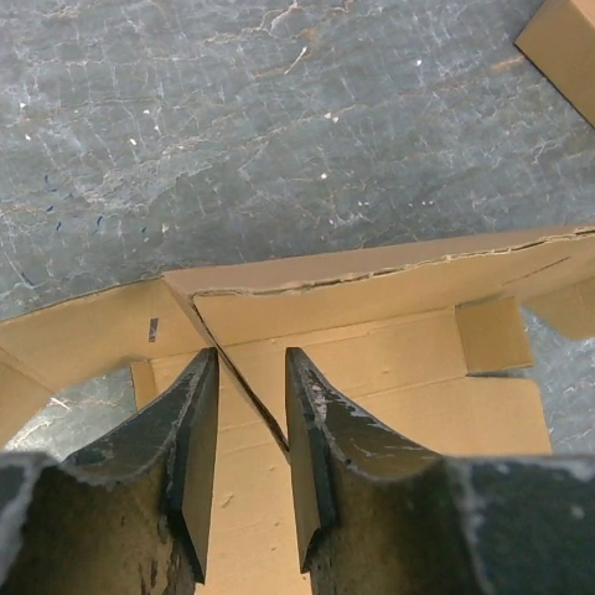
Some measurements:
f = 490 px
<question>What is the depth gap between the gripper fingertips and the cardboard located at (402,325), along the approach direction only? Roughly is fine.</question>
<answer>148 mm</answer>
<question>Operator check: the cardboard located at (402,325) left or right of TCP?</question>
<answer>Right</answer>
